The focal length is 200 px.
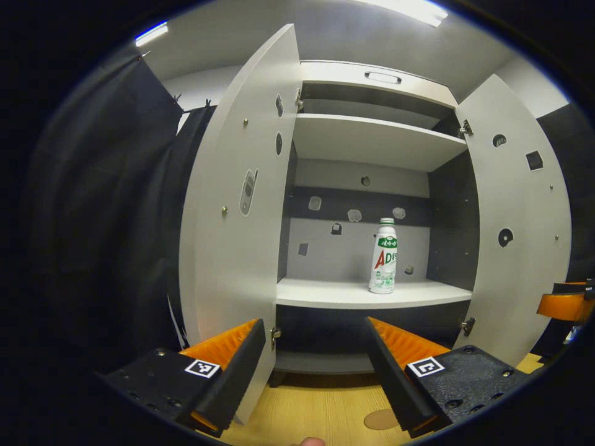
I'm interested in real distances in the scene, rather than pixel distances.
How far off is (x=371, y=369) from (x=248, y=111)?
57.8 centimetres

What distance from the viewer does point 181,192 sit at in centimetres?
91.7

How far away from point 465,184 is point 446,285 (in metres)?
0.341

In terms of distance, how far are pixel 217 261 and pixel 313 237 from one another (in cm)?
51.0

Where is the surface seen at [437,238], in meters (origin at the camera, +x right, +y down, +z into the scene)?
(0.468, 0.057, 0.542)

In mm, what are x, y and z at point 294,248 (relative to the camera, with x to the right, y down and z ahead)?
(-10, 94, 635)

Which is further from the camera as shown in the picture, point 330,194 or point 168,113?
point 168,113

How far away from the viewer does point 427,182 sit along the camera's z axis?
614mm

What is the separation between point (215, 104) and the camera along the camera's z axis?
1103 mm

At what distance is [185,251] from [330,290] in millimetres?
400

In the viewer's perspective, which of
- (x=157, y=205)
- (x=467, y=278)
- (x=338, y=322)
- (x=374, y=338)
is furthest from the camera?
(x=157, y=205)

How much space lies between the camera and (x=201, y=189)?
4.42 inches

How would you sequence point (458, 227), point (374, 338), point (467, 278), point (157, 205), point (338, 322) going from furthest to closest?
1. point (157, 205)
2. point (338, 322)
3. point (458, 227)
4. point (467, 278)
5. point (374, 338)

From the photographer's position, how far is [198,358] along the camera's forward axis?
7.4 centimetres

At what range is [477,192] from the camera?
34.4 cm

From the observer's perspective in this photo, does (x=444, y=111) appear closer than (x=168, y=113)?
Yes

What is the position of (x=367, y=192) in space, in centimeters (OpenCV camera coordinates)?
(23.3, -11.9, 63.0)

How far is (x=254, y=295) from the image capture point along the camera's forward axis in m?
0.218

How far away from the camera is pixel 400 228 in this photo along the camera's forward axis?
24.00 inches

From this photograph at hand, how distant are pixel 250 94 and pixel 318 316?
652 mm

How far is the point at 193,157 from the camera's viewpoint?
98.2cm

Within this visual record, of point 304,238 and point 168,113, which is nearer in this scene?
point 304,238

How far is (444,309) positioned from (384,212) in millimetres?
415
